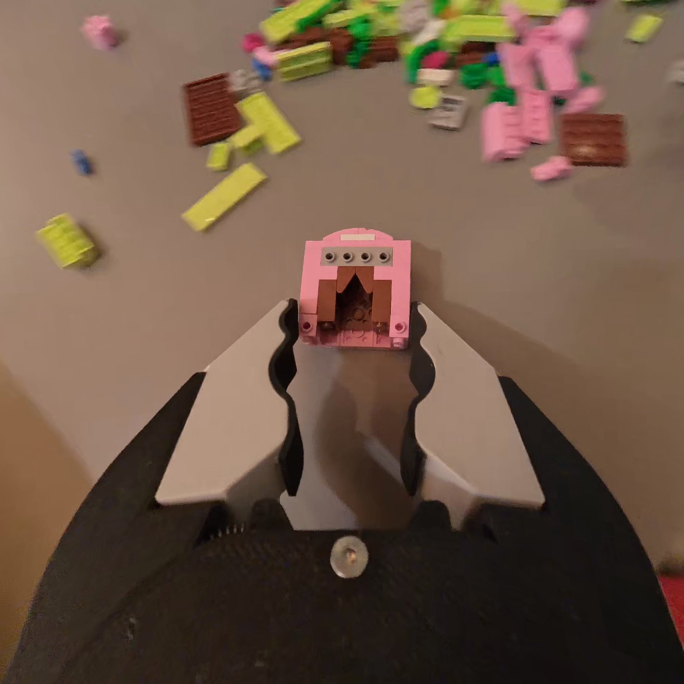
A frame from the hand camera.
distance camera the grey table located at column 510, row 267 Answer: around 16.0cm
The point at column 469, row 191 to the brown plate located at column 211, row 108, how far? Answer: around 16.9cm
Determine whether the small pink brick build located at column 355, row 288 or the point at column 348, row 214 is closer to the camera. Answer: the small pink brick build located at column 355, row 288
